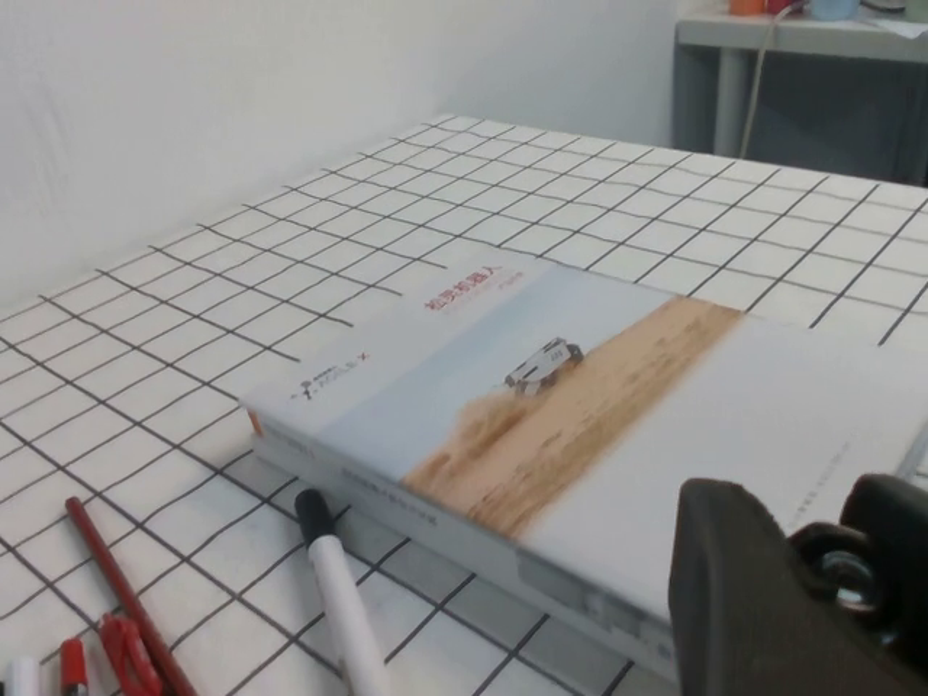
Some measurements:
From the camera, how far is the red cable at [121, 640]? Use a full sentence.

The picture puts the red cable at [121, 640] at a depth of 36.0 cm.

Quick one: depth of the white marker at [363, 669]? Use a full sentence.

The camera sees the white marker at [363, 669] at a depth of 33.5 cm.

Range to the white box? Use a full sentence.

The white box appears at a camera distance of 41.4 cm.

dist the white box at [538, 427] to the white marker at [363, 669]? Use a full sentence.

The Euclidean distance from the white box at [538, 427] to the white marker at [363, 669] measures 13.8 cm.

